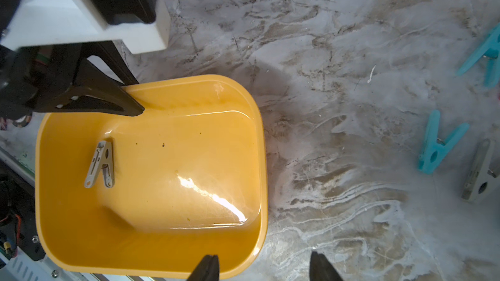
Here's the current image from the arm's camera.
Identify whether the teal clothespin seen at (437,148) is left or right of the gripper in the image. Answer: That's right.
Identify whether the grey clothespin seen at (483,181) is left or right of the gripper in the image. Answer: That's right.
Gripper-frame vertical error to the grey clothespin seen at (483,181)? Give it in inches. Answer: It's 1 inch down.
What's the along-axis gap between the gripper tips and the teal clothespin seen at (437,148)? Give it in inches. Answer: 4 inches in the pointing direction.
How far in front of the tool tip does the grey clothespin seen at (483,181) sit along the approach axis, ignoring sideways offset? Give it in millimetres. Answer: Approx. 94 millimetres.
